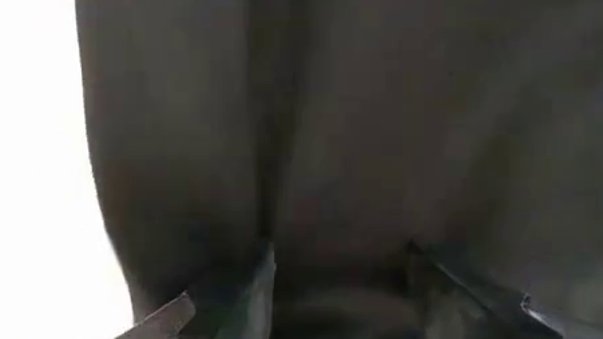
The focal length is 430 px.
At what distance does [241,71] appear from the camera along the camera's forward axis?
99 millimetres

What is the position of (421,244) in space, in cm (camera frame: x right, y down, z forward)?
(3.0, 1.9, 10.8)

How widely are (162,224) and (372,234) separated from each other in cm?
5.5

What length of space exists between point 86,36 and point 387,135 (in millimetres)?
71

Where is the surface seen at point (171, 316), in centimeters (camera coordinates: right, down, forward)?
(-2.0, 2.3, 6.6)

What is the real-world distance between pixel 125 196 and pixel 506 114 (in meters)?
0.098

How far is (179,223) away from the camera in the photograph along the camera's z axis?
0.355 feet

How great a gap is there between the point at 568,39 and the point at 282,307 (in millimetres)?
100

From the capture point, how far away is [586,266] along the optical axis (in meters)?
0.128

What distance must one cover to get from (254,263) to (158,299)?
0.042 meters

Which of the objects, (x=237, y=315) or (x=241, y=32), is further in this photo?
(x=241, y=32)

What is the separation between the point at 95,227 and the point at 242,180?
0.048m

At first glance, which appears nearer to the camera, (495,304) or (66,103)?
(495,304)

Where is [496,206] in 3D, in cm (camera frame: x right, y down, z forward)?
(5.3, 1.0, 11.8)

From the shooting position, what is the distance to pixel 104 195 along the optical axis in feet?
0.342

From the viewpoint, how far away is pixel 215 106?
100mm

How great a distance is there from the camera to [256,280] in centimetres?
8.2

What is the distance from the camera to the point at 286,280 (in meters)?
0.116

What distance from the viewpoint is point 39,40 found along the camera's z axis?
0.097m

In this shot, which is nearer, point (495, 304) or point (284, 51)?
point (495, 304)

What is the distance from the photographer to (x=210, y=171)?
0.104m
